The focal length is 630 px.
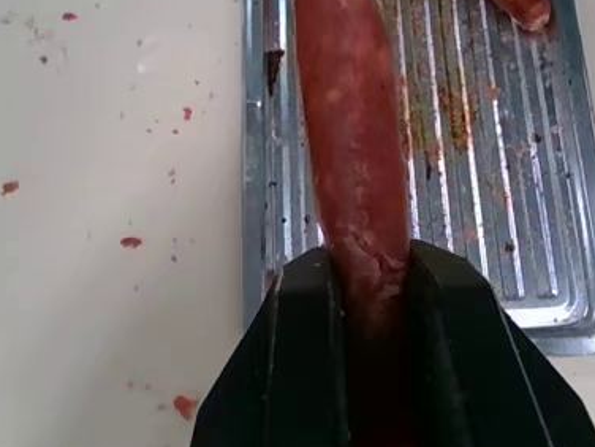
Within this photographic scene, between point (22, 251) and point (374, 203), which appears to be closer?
point (374, 203)

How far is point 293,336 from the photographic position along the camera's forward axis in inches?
2.84

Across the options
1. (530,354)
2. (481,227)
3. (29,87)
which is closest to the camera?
(530,354)

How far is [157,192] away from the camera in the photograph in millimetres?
254

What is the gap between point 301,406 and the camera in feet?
0.204

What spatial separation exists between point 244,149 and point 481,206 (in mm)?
94

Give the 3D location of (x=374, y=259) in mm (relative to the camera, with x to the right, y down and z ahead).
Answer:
(10, 5, 84)

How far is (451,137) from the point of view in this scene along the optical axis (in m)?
0.244

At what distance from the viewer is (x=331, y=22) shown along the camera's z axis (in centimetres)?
9.0

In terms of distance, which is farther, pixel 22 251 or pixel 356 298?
pixel 22 251

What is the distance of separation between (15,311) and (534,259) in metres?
0.197

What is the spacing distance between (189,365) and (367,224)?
167 mm

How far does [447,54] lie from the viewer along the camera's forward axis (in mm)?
254

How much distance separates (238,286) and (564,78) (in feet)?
0.502

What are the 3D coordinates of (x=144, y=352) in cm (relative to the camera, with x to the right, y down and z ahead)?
(-5.7, 4.8, 23.9)

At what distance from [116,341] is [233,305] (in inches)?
1.80

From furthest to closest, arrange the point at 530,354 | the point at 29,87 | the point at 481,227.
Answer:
the point at 29,87
the point at 481,227
the point at 530,354

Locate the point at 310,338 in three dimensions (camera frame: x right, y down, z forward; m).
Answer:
(0.002, 0.013, 0.071)

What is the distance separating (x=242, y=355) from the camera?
0.076 meters

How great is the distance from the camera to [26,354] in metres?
0.242

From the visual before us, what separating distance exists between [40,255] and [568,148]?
0.210m

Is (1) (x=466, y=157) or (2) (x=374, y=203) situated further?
(1) (x=466, y=157)

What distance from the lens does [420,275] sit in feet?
0.273
